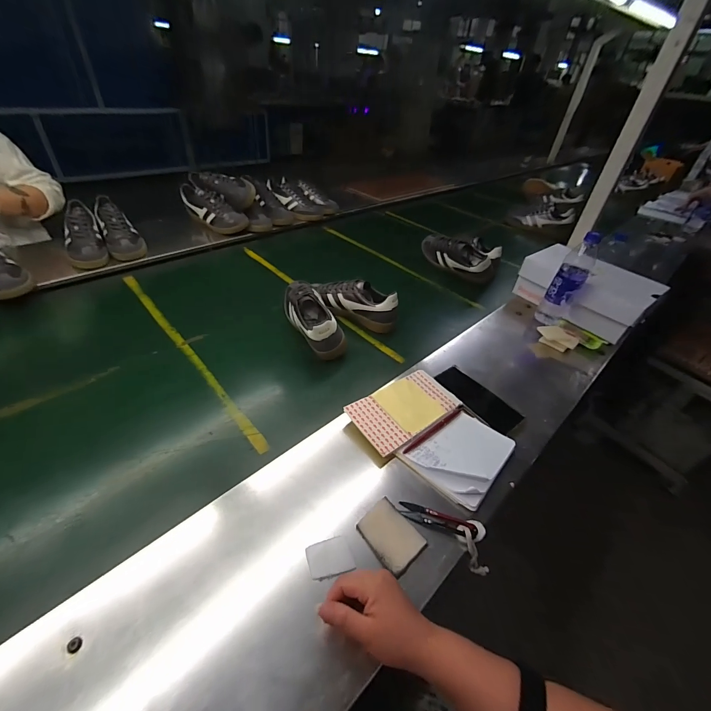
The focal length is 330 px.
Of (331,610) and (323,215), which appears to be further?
(323,215)

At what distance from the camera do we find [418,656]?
0.310 m

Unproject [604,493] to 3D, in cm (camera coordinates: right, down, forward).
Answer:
(102.7, 56.6, 141.8)

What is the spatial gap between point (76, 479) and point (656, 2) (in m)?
2.469

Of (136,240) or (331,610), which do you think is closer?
(331,610)

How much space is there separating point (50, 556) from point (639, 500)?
6.059ft

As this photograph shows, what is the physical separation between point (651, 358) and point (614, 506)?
622 millimetres

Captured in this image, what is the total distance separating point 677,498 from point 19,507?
194.9 cm

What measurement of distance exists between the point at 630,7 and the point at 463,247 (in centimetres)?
139.9

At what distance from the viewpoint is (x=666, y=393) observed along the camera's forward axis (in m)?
1.240

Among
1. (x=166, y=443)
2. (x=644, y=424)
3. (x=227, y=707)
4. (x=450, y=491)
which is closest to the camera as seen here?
(x=227, y=707)

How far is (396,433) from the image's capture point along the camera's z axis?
0.542 m

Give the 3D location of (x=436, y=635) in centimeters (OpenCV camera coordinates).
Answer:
(7.7, 26.6, 32.6)

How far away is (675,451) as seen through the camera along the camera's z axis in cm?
126.6

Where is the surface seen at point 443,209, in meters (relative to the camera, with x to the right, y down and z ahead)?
(0.417, -0.692, 1.578)

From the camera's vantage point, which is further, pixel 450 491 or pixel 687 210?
pixel 687 210

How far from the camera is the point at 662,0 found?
129.0 centimetres

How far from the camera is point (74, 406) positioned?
689 mm

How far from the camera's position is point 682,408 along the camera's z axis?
1.221 m

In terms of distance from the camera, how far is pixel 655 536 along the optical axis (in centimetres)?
131.3

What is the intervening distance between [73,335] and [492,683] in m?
1.225

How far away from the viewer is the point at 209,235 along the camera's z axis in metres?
1.113

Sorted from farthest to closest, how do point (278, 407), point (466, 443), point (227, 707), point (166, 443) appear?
point (278, 407)
point (166, 443)
point (466, 443)
point (227, 707)
